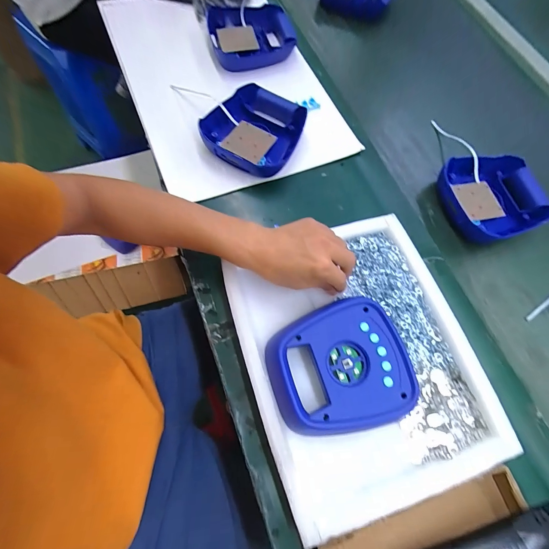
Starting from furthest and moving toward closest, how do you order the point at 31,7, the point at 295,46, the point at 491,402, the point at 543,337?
the point at 31,7 → the point at 295,46 → the point at 543,337 → the point at 491,402

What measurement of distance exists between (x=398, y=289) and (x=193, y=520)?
1.673ft

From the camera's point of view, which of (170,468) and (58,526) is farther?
(170,468)

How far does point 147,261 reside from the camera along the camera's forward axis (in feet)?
2.865

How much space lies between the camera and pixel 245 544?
484mm

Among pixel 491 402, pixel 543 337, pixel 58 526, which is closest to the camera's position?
pixel 58 526

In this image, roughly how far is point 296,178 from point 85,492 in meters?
0.540

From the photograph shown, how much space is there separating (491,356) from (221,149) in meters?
0.544

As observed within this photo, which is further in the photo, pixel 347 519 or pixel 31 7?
pixel 31 7

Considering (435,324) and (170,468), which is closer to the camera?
(435,324)

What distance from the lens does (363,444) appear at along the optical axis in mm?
371

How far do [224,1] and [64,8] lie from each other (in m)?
0.409

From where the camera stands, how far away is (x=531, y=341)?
0.447 m

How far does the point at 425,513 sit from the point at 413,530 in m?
0.025

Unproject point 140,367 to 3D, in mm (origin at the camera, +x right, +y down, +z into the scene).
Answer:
(-216, 150, 463)

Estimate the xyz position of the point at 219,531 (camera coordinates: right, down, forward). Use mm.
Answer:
(-93, 435, 484)

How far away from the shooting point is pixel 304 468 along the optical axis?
0.349 meters

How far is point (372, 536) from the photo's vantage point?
0.345 meters

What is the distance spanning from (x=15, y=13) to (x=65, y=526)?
1.318 metres

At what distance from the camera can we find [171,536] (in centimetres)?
46.5

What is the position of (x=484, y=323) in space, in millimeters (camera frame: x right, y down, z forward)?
(334, 78, 455)

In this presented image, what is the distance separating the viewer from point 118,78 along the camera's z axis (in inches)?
44.13

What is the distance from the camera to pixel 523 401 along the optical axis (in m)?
0.411
